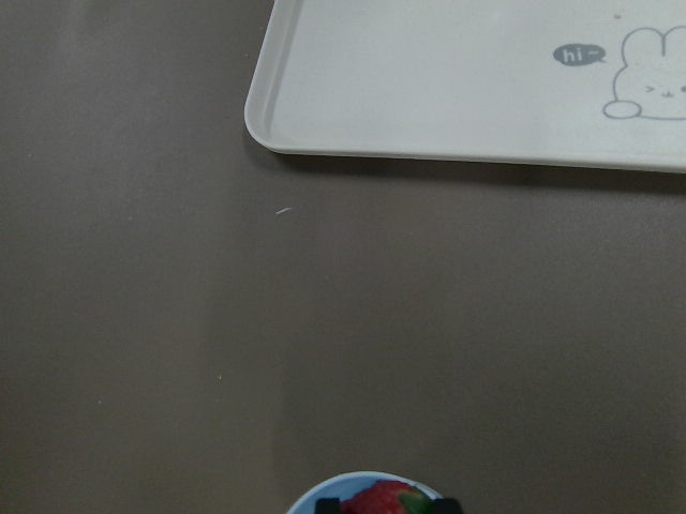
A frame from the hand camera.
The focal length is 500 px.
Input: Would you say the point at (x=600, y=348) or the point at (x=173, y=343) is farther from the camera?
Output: point at (x=173, y=343)
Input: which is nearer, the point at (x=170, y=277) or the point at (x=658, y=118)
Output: point at (x=658, y=118)
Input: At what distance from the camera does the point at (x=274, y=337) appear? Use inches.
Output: 11.2
